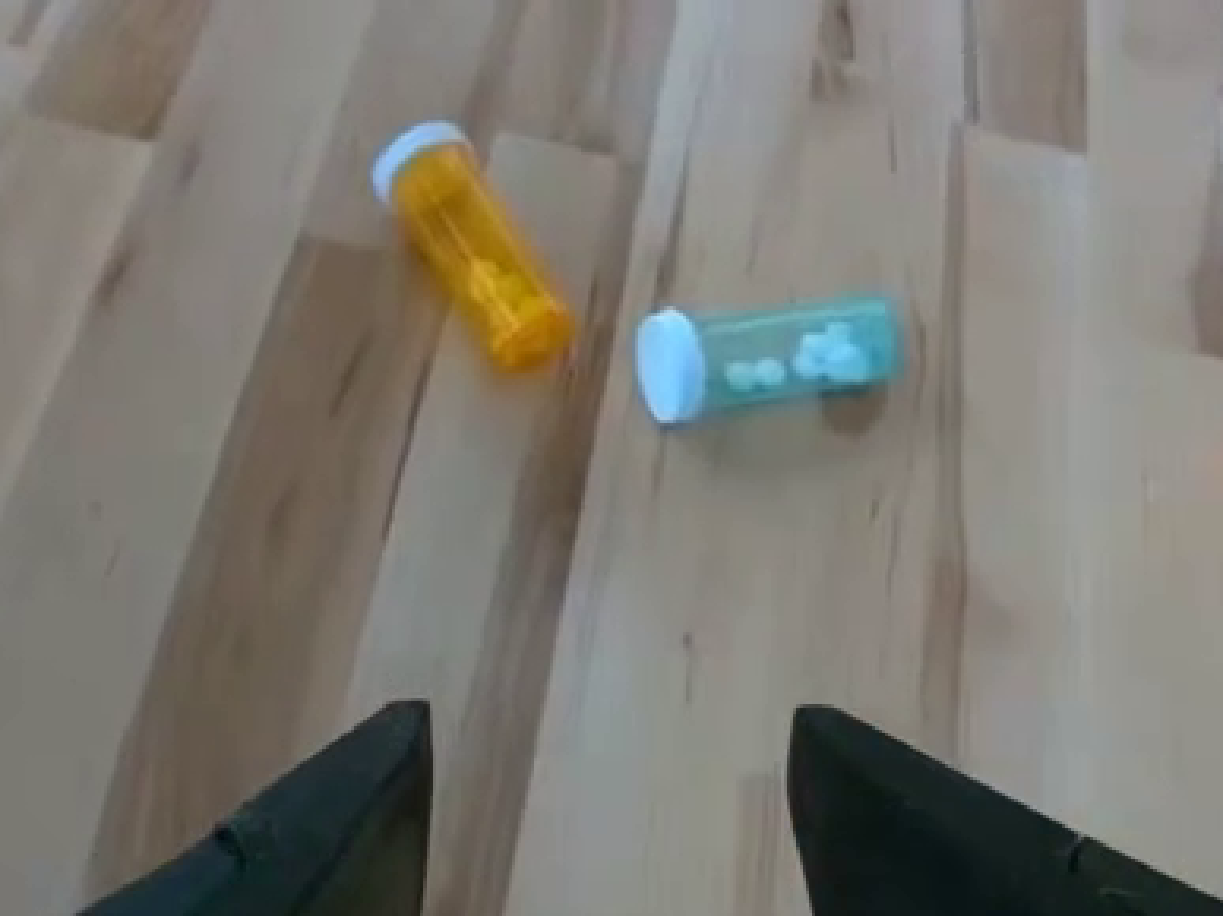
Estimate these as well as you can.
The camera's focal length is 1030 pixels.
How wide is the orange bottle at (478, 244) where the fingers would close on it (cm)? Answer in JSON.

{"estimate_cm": 2.6}

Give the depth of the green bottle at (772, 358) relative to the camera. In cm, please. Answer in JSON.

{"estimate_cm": 25.9}

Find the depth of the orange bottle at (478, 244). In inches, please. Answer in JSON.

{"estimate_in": 10.2}

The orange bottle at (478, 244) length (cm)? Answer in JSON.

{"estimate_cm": 6.8}

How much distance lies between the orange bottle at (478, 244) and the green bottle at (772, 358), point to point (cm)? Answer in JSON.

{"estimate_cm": 8.0}

